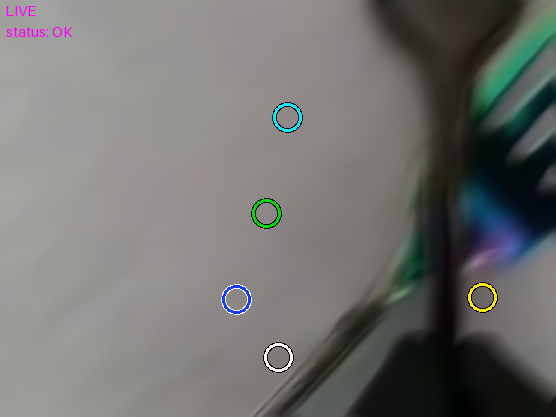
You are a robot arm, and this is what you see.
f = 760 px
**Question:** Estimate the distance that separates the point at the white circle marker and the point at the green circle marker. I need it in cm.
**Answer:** 1.9 cm

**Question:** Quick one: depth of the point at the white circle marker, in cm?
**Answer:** 9.8 cm

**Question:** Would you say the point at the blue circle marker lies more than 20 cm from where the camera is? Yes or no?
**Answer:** no

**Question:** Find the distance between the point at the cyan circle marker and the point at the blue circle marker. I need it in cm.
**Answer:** 2.4 cm

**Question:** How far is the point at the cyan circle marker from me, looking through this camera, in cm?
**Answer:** 9.9 cm

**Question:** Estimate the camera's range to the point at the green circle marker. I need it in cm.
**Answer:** 9.8 cm

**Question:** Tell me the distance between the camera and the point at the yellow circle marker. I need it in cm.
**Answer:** 9.9 cm

